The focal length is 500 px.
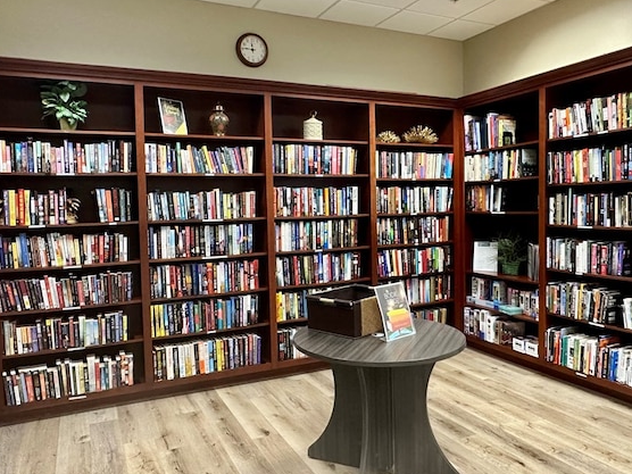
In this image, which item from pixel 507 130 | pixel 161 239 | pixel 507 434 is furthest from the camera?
pixel 507 130

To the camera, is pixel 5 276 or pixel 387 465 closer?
pixel 387 465

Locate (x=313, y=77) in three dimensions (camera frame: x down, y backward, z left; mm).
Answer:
(-1319, -4101, 24)

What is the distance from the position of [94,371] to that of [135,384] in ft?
0.98

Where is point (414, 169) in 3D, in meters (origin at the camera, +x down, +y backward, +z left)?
(-0.61, -4.50, -0.89)

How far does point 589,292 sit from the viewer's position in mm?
3567

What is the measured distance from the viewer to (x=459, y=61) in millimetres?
4743

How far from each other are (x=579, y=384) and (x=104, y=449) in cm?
325

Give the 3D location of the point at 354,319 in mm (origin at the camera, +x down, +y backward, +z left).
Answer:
(381, -2302, -175)

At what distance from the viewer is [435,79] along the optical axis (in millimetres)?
4632

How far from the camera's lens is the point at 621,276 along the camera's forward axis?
3.38 meters

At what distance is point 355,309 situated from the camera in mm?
2295

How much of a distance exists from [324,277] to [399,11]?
224 cm

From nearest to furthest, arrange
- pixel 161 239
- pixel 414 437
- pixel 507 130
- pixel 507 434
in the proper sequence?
pixel 414 437 → pixel 507 434 → pixel 161 239 → pixel 507 130

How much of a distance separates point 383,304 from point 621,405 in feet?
7.06

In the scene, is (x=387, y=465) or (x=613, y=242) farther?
(x=613, y=242)

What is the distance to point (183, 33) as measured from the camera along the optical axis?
364cm

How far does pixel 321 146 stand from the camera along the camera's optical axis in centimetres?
419

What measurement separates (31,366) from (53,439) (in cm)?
63

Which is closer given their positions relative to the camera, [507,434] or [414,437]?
[414,437]

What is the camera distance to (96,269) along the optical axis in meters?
3.58

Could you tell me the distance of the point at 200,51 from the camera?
371 centimetres

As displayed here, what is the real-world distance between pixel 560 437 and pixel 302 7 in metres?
3.43
